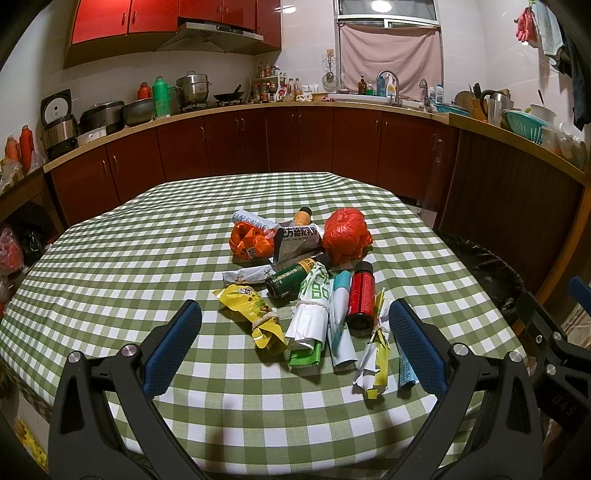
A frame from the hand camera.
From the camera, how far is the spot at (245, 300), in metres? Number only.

0.193

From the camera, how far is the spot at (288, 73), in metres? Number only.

1.985

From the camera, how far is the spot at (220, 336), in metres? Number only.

0.179

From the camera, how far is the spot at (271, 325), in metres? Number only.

0.163

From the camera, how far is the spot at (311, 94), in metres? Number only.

1.938

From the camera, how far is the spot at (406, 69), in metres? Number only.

1.537

